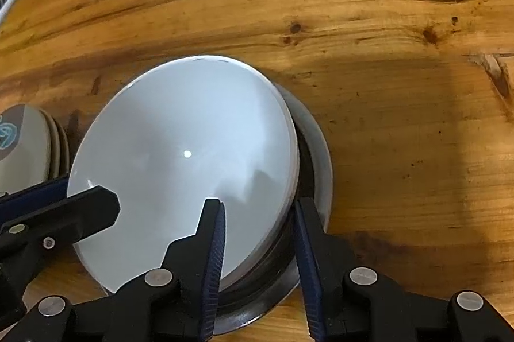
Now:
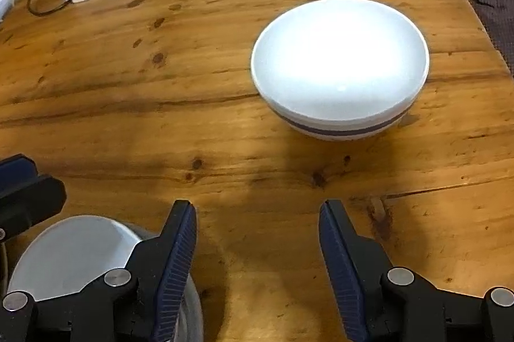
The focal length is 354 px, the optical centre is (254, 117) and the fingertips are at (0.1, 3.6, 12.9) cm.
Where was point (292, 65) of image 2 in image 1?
out of view
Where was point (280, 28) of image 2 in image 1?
out of view
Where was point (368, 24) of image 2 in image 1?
out of view
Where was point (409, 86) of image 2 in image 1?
out of view
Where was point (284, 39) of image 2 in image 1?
out of view
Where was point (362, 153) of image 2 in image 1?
[468, 15]
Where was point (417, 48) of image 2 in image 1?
out of view
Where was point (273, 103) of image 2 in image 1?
out of view
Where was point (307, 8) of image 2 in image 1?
out of view
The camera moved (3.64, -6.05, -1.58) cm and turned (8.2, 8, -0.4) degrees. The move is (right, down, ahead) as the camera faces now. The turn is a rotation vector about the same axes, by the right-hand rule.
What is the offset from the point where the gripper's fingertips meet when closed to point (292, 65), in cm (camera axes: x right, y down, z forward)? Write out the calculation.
In image 1: out of view, so can't triangulate
Depth by eye ≈ 23.4 cm
Right of the camera = (x - centre x) × depth / focal length = (292 - 254) × 23.4 / 354 = 2.5 cm
Down from the camera = (y - centre y) × depth / focal length = (65 - 117) × 23.4 / 354 = -3.4 cm
From the fingertips = (right, down, depth) - fingertips = (2.5, -3.4, 23.4) - (0.1, 3.6, 12.9) = (2.4, -7.0, 10.5) cm
Is that point where the fingertips would close? no
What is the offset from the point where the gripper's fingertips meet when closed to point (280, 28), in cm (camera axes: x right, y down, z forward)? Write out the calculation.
In image 1: out of view, so can't triangulate
Depth by eye ≈ 23.7 cm
Right of the camera ≈ 1.8 cm
Down from the camera ≈ -6.1 cm
From the fingertips = (right, down, depth) - fingertips = (1.8, -6.1, 23.7) - (0.1, 3.6, 12.9) = (1.7, -9.7, 10.8) cm
Is that point where the fingertips would close? no
